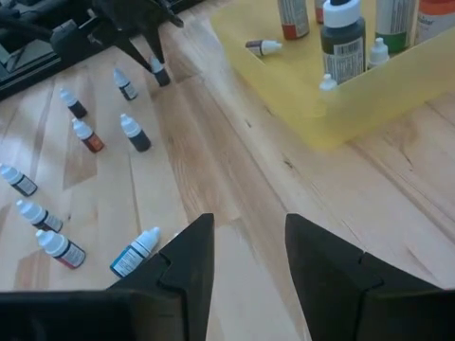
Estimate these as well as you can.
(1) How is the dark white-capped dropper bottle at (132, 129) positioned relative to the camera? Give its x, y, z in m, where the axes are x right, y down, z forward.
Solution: -0.099, -0.047, 0.339
